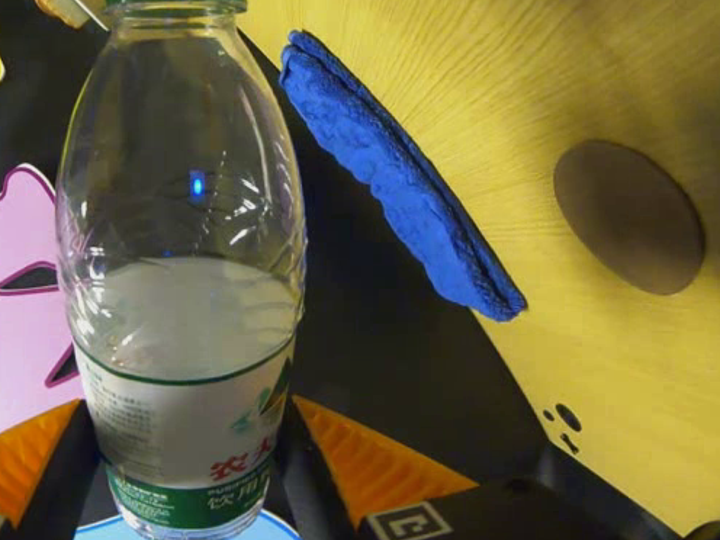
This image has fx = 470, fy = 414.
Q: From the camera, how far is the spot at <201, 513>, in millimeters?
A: 120 millimeters or so.
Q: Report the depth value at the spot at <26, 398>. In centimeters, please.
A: It's about 39.8 centimeters away.
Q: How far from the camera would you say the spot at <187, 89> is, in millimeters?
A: Estimated at 78 millimeters.
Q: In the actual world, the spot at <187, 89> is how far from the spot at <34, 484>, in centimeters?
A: About 10.5 centimeters apart.
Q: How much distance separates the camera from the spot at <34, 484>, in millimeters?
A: Roughly 77 millimeters from the viewpoint.
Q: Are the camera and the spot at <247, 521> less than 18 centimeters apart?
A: Yes
